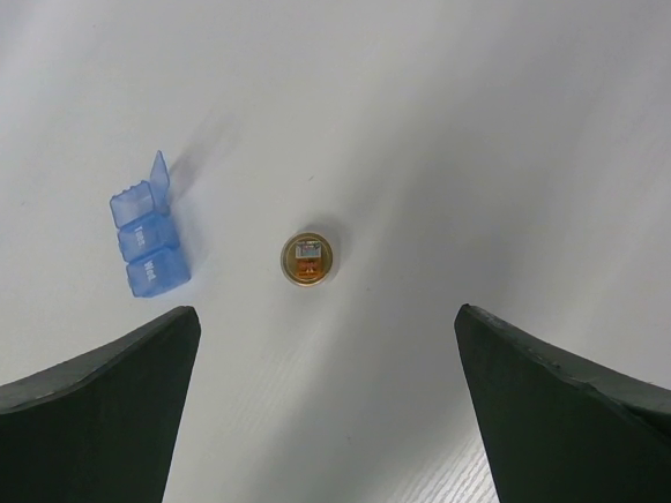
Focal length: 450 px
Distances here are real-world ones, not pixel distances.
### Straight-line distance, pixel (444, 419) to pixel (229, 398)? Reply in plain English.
Roughly 0.15 m.

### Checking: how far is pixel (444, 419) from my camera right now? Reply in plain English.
Roughly 0.28 m from the viewpoint.

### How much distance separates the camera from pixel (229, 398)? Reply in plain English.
Close to 0.32 m.

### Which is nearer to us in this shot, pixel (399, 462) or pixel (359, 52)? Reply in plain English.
Pixel (399, 462), it seems.

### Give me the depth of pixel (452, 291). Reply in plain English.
Roughly 0.29 m.

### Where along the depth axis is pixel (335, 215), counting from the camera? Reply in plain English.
That's 0.32 m.

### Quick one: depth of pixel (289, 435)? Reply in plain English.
Estimated at 0.31 m.

